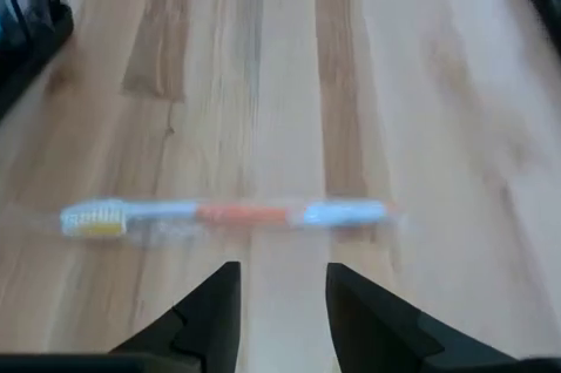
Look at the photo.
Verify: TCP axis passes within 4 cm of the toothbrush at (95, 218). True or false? False.
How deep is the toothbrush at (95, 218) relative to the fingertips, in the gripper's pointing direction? Roughly 8 cm.
